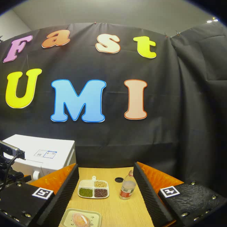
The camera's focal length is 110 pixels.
need distance the spot at pixel column 62, row 136 to the spot at pixel column 29, row 70
(in mm) Number only. -> 575
Is the bottle seen at column 127, row 189 or is the spot at pixel column 62, row 136 the farther one from the camera? -> spot at pixel column 62, row 136
Depth to the spot at pixel column 138, row 192, please. (in mm) Number only. -> 423
How far does the spot at pixel column 188, row 158 lie from the point of view of this shot? (in mm) Number only. -> 607
From the camera's point of view, is the spot at pixel column 15, row 111 more than 300 millimetres away? Answer yes or no. -> yes
